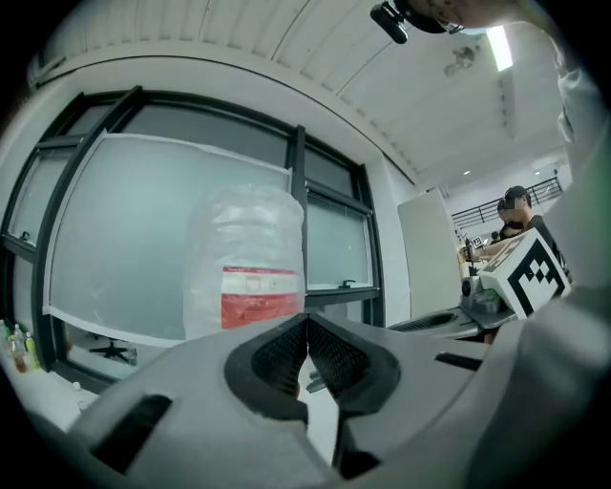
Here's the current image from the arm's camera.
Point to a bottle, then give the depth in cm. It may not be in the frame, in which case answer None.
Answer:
(249,276), 20.5 cm
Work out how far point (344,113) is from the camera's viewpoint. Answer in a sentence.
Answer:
The image puts point (344,113) at a depth of 112.7 cm.
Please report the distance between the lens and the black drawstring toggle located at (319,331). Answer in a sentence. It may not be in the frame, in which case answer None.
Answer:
None
